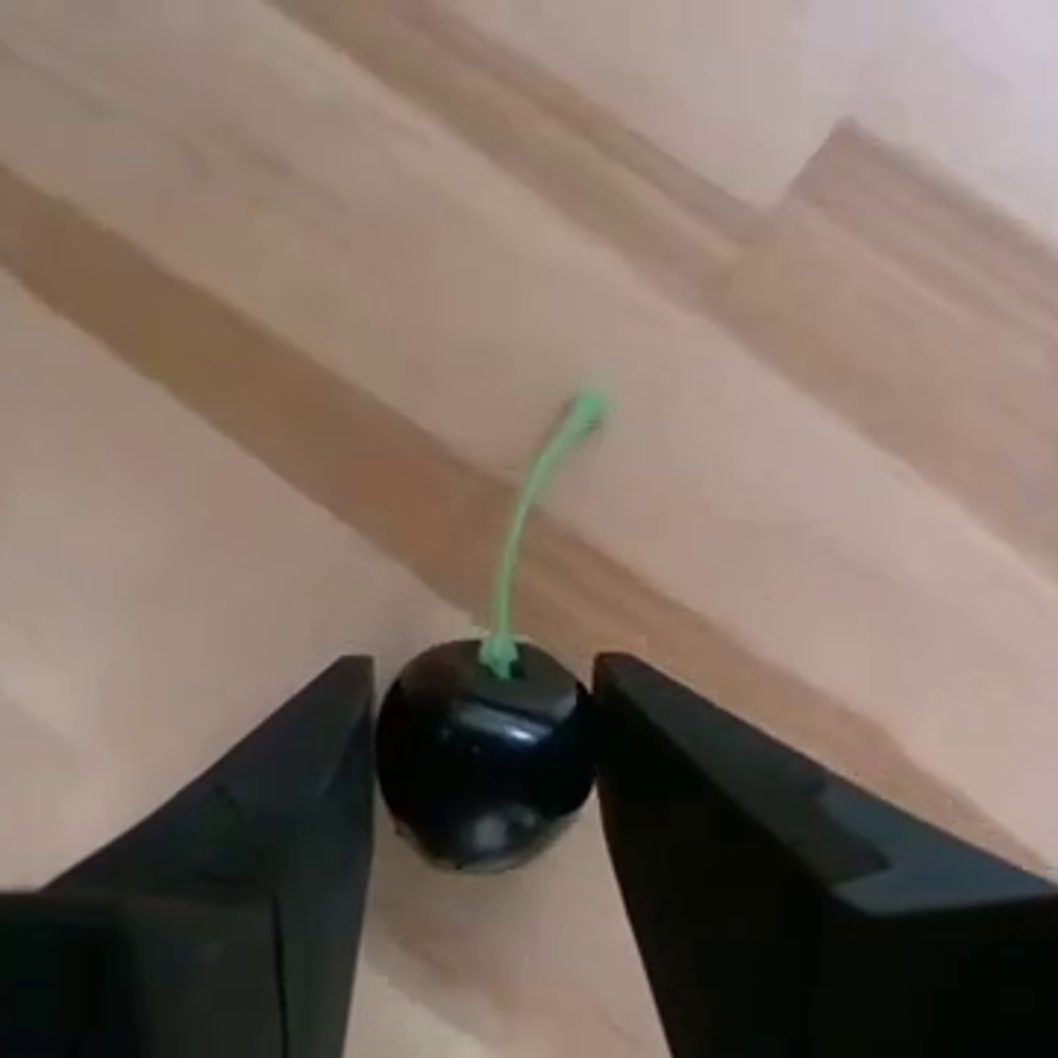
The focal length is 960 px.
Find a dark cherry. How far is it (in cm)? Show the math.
Pixel: (483, 736)
Edges: (486, 671), (486, 871)
Apparent span = 871 − 671 = 200 px
Real span ≈ 2.1 cm
Distance from the camera = focal length × real span / apparent span = 960 × 2.1 / 200 = 10.1 cm
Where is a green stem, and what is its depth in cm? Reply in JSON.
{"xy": [586, 412], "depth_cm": 11.3}
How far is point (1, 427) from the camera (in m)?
0.12
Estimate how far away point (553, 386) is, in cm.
11.3
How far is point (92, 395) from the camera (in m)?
0.12
